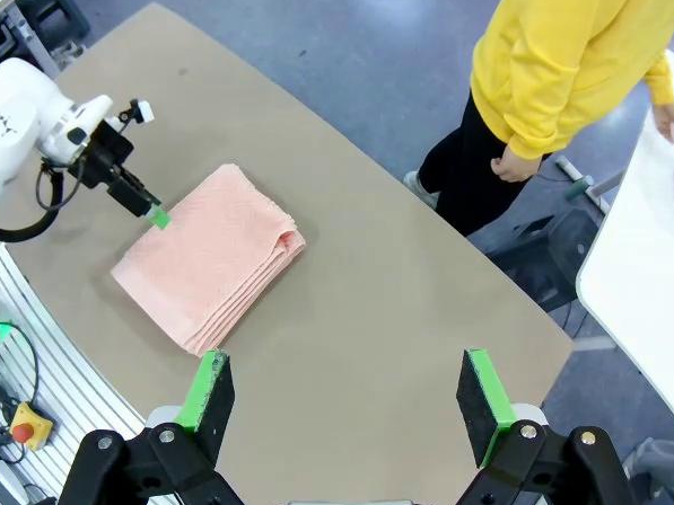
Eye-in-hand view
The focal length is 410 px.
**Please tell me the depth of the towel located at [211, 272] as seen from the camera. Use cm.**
Its depth is about 59.4 centimetres.

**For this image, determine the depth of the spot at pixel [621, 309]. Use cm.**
72.6 centimetres.

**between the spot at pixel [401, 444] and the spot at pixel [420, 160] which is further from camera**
It would be the spot at pixel [420, 160].

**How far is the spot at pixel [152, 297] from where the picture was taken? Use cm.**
The camera is 57.4 centimetres from the spot at pixel [152, 297].

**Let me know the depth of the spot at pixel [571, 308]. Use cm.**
Close to 166.8 centimetres.

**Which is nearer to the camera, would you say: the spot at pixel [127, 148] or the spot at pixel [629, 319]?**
The spot at pixel [127, 148], I think.

